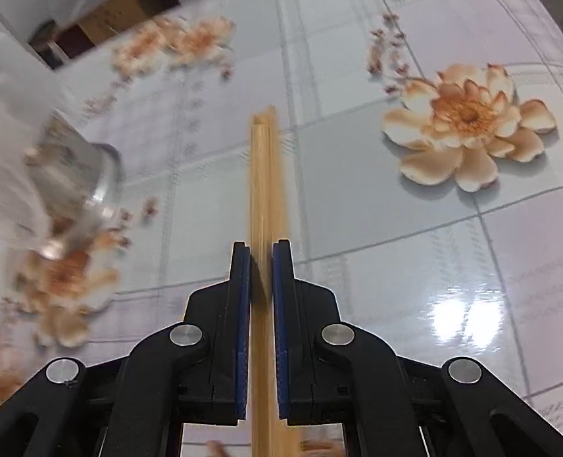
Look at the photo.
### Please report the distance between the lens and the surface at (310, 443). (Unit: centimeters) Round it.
18 cm

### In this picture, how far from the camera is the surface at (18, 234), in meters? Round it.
0.27 m

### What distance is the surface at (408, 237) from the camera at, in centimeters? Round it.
21 cm

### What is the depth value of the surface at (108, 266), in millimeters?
280 mm

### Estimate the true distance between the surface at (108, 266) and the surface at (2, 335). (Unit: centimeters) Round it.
14 cm

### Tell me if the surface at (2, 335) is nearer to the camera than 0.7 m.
Yes

